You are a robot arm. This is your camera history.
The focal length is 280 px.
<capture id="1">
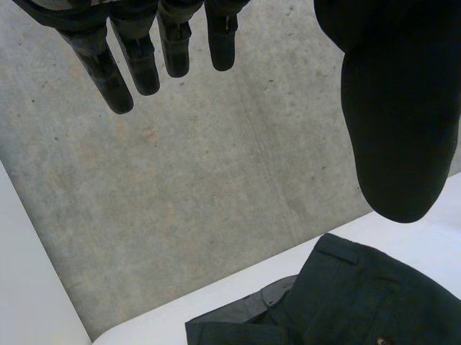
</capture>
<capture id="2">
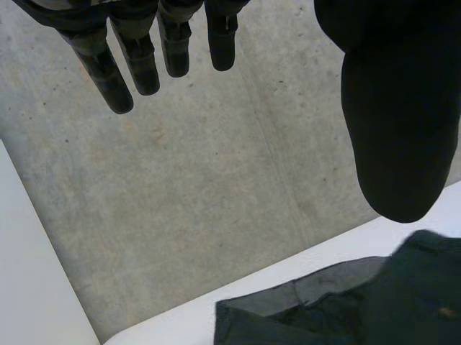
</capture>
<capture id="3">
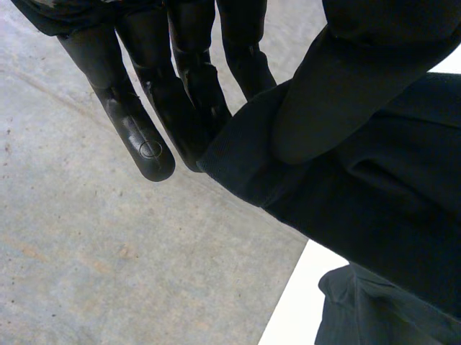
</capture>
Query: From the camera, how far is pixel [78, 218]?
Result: 67.5 centimeters
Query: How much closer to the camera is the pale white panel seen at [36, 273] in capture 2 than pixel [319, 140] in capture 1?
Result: 17.4 centimeters
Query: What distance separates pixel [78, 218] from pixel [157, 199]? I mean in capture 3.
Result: 19.0 centimeters
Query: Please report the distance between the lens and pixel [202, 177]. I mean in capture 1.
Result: 69.5 centimeters
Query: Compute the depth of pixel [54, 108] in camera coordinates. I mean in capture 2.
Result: 62.8 centimeters
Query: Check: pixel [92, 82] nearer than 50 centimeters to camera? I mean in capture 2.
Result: No
